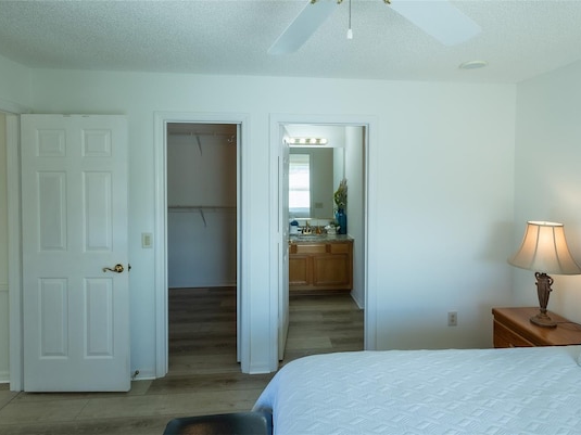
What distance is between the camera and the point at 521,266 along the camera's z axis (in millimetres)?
2339

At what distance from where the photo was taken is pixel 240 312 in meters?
2.80

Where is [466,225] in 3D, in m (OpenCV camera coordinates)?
(1.46, 0.06, 2.99)

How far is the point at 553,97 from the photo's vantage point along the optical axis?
2605 mm

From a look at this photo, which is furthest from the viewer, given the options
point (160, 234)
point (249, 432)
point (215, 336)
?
point (215, 336)

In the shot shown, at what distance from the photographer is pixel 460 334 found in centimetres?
305

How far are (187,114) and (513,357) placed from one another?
8.21 feet

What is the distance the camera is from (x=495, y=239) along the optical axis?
9.92 ft

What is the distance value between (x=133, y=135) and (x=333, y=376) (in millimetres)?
2182

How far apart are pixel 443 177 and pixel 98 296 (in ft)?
9.30

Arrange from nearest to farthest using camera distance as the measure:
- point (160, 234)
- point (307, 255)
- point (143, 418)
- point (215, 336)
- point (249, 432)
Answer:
1. point (249, 432)
2. point (143, 418)
3. point (160, 234)
4. point (215, 336)
5. point (307, 255)

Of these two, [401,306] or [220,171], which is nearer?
[401,306]

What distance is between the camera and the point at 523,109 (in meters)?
2.89

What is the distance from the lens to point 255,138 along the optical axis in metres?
2.71

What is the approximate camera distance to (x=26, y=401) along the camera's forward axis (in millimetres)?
2316

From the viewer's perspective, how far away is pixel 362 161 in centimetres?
416

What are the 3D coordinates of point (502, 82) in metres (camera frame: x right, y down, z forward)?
(1.70, -1.09, 2.92)

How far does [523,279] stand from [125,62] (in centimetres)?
346

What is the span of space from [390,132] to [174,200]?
3391 mm

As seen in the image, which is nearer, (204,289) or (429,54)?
(429,54)

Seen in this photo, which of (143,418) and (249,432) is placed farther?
(143,418)

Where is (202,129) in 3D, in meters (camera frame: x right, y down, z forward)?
(-1.26, -1.25, 4.91)

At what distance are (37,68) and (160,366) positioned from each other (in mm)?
2405
